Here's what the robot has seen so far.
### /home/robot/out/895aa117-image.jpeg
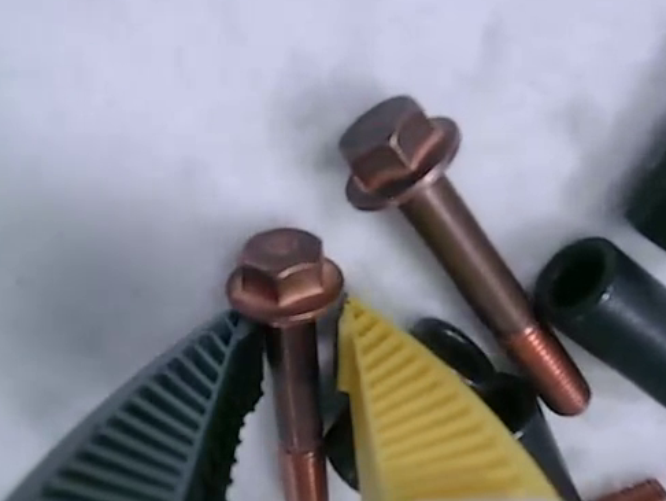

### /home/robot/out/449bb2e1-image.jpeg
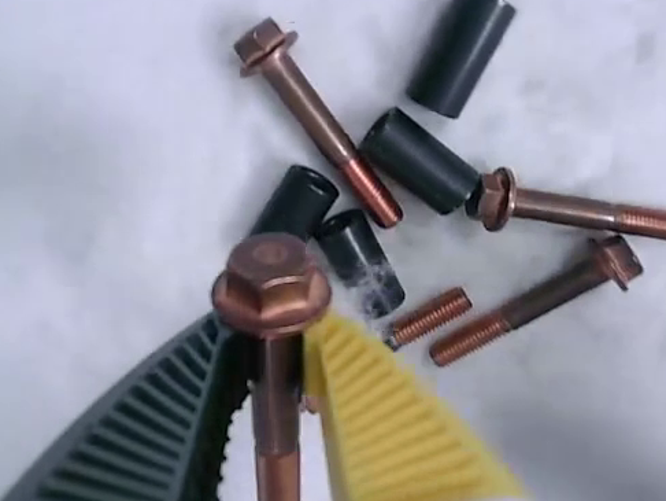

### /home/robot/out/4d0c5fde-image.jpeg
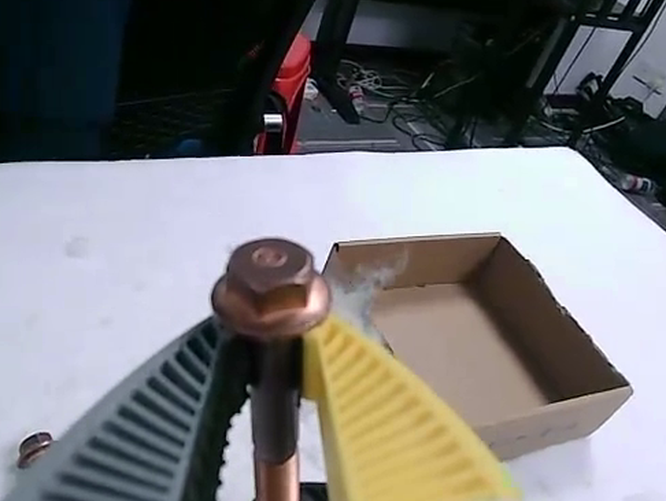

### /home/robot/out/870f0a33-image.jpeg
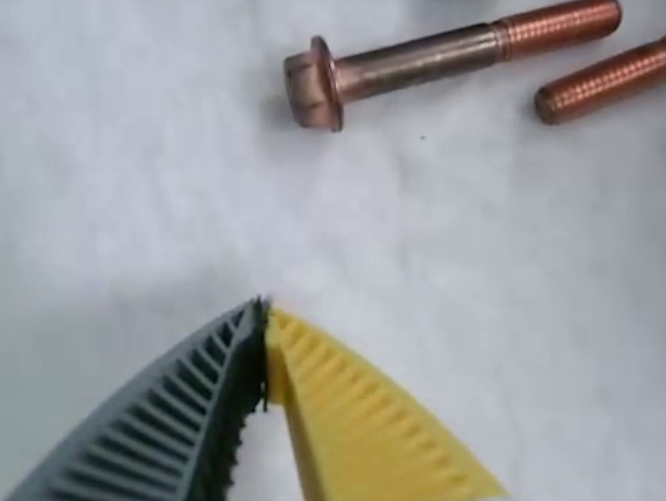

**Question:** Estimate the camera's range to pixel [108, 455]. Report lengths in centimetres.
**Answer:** I'd say 8.5 cm.

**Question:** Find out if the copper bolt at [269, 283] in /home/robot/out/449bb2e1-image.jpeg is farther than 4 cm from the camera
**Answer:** yes

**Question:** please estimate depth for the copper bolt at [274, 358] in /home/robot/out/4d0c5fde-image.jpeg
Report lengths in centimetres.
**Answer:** I'd say 11.6 cm.

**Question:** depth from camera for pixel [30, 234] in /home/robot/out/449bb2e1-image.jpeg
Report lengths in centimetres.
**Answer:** Around 20.9 cm.

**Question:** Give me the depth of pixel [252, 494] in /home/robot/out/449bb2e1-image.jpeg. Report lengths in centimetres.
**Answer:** The camera is 25.6 cm from pixel [252, 494] in /home/robot/out/449bb2e1-image.jpeg.

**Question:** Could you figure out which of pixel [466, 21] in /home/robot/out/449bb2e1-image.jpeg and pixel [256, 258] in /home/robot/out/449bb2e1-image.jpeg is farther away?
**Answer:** Pixel [466, 21] in /home/robot/out/449bb2e1-image.jpeg is the farther one.

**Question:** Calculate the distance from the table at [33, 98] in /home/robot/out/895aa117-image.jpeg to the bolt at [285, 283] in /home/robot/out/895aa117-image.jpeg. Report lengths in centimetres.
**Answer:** Roughly 5.3 cm in a straight line.

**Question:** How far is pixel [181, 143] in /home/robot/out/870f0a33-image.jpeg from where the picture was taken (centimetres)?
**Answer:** Estimated at 14.1 cm.

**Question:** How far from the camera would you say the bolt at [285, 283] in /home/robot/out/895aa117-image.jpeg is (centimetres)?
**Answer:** 10.3 cm, roughly.

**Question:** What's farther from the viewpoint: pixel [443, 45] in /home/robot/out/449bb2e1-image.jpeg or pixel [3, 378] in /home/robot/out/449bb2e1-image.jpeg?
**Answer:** Pixel [3, 378] in /home/robot/out/449bb2e1-image.jpeg is the farther one.

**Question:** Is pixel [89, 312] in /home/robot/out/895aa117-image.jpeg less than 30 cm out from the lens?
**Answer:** yes

